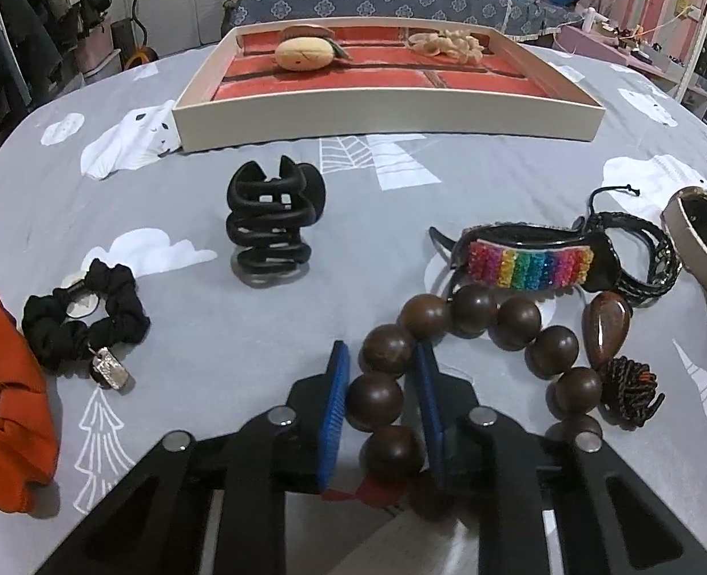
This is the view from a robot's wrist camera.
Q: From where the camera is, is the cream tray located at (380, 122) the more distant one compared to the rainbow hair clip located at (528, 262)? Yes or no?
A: yes
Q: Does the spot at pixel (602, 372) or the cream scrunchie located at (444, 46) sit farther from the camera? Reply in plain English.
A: Of the pair the spot at pixel (602, 372) and the cream scrunchie located at (444, 46), the one farther out is the cream scrunchie located at (444, 46).
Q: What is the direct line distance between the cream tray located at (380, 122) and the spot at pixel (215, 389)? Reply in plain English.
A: The distance from the cream tray located at (380, 122) to the spot at pixel (215, 389) is 18.5 cm.
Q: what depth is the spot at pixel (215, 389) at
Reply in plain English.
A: Along the camera's viewing axis, the spot at pixel (215, 389) is 12.2 cm out.
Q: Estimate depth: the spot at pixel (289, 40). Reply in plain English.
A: Along the camera's viewing axis, the spot at pixel (289, 40) is 25.1 cm out.
